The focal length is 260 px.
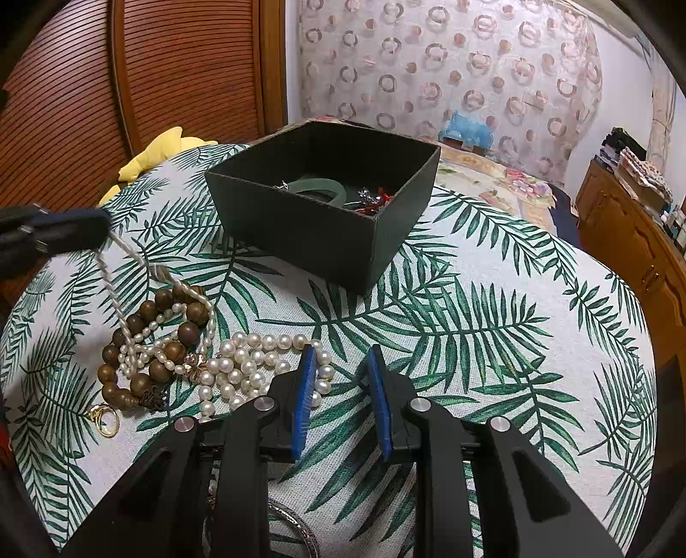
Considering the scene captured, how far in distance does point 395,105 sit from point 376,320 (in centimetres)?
206.3

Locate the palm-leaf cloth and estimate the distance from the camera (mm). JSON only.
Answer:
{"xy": [493, 344], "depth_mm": 133}

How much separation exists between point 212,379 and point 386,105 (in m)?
2.14

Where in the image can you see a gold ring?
[105, 421]

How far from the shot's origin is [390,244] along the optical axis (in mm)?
149

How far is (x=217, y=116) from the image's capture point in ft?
2.87

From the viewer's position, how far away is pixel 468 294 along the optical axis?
0.16m

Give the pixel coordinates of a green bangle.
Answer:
(317,185)

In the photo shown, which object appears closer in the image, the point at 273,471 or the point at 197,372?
the point at 273,471

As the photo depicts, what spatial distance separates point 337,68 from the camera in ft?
5.03

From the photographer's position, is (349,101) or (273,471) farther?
(349,101)

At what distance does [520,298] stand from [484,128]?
1.92 metres

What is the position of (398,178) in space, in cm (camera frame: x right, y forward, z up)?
(5.0, 21.0, 9.6)

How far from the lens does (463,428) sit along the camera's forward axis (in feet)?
0.22

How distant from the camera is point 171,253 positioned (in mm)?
184

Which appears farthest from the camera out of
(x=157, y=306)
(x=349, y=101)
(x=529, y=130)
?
(x=349, y=101)

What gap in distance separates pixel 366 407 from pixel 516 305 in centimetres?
12.0

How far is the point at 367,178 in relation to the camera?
0.736 ft

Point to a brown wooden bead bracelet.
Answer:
(146, 344)

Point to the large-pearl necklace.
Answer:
(253, 361)

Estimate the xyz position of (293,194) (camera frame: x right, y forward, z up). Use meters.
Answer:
(-0.024, 0.124, 0.047)

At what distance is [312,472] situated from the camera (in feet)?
0.31
